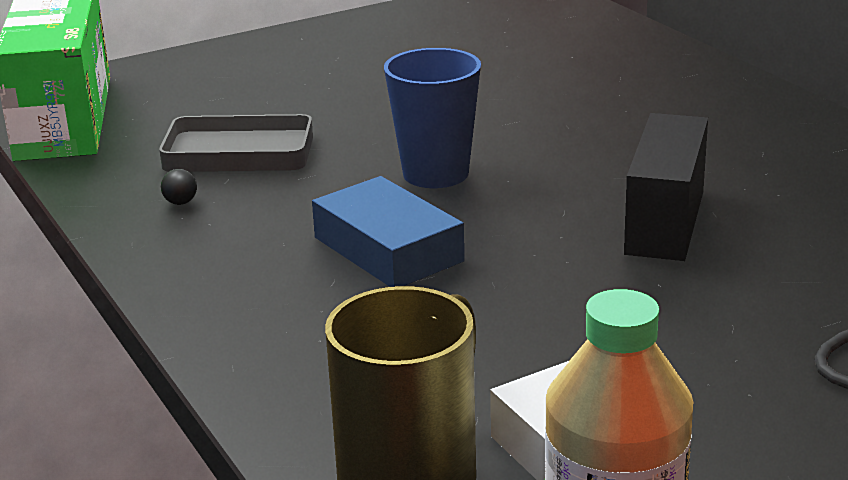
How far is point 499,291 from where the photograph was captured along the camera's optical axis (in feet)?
2.982

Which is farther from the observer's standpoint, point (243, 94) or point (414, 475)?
point (243, 94)

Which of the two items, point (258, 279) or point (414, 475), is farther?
point (258, 279)

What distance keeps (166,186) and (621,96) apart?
39.4 centimetres

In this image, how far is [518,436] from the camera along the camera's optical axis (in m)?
0.743

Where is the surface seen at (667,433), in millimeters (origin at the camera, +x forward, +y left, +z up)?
(592, -101, -81)

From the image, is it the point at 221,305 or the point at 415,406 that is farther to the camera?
the point at 221,305

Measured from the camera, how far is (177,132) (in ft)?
3.727

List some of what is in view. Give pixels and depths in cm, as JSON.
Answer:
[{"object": "mug", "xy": [405, 397], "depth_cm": 67.5}, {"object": "bottle", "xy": [618, 400], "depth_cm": 58.9}]

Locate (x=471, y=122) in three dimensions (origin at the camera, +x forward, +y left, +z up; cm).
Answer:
(103.0, -3.4, 8.5)

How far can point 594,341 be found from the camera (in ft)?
1.941

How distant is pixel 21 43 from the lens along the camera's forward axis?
1084mm

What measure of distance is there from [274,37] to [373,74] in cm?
14.0

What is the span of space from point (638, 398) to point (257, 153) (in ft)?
1.788

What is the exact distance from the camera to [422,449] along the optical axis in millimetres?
691

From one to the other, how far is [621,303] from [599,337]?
0.019 m

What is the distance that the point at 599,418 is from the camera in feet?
1.939

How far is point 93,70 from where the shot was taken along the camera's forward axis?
44.94 inches
